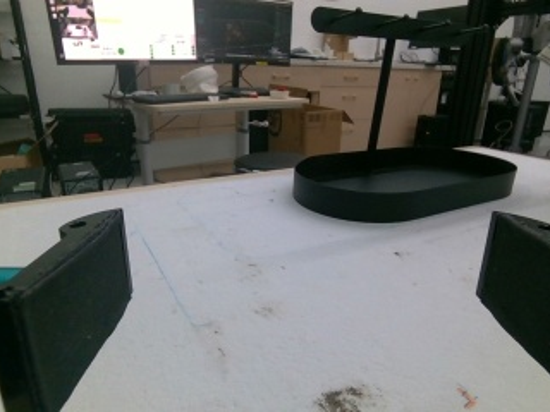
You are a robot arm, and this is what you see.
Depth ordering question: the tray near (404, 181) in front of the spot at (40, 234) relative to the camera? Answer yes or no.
No.
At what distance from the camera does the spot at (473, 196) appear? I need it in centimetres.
43.4
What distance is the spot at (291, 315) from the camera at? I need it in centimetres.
23.6
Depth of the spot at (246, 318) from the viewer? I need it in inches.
9.1
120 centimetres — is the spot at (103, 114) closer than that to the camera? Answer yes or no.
No.
